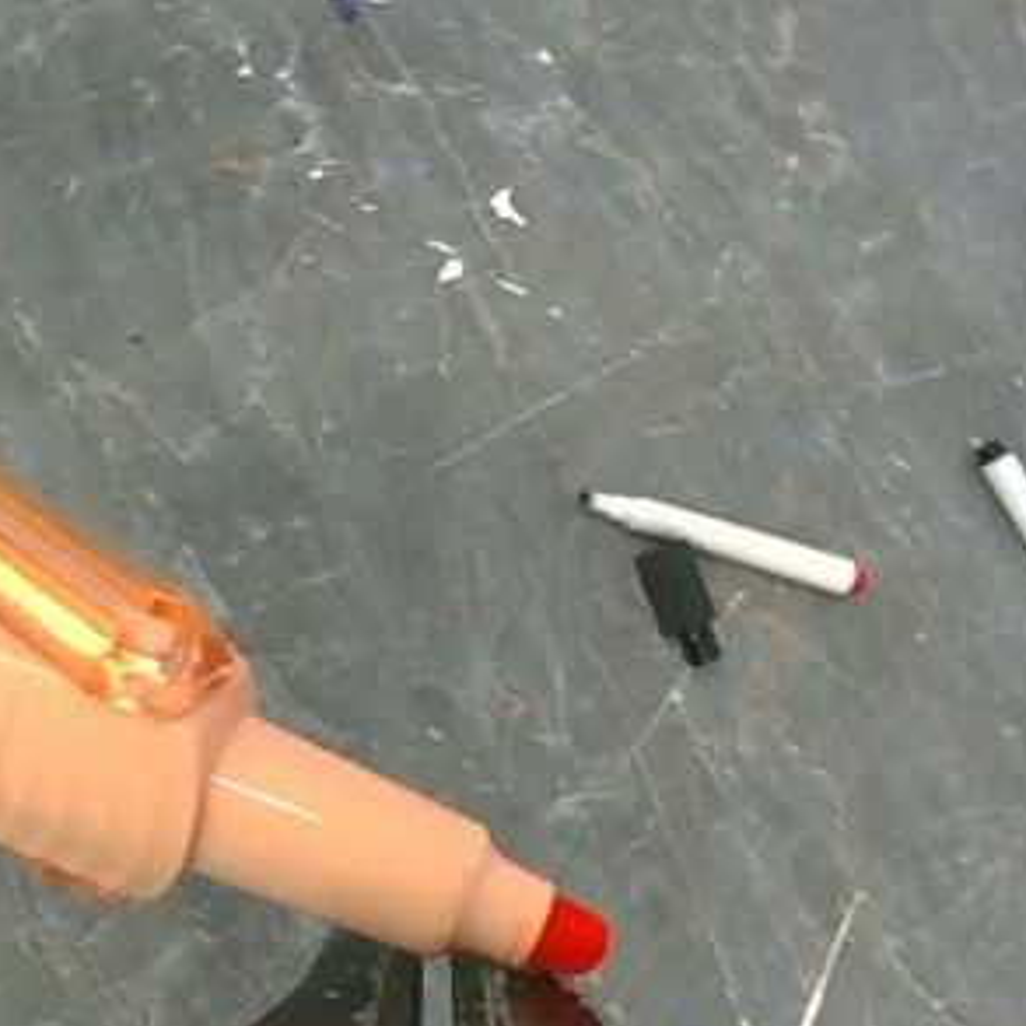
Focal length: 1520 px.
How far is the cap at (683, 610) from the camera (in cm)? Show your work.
True size ≈ 3.3 cm
Edges: (658, 544), (703, 662)
Size in pixels = sqrt((703 - 658)^2 + (662 - 544)^2) = 126 px
Distance = focal length * true size / size in pixels = 1520 * 3.3 / 126 = 39.8 cm
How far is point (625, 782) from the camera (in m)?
0.399
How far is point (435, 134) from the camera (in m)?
0.401
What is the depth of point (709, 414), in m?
0.418
